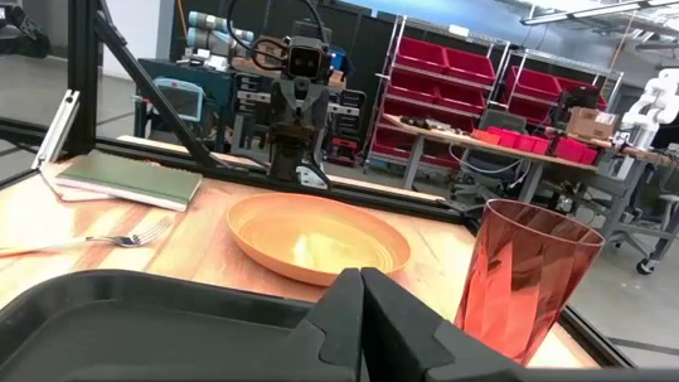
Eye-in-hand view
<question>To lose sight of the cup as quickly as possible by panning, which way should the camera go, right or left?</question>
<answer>left</answer>
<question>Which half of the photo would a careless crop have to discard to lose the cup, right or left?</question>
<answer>right</answer>
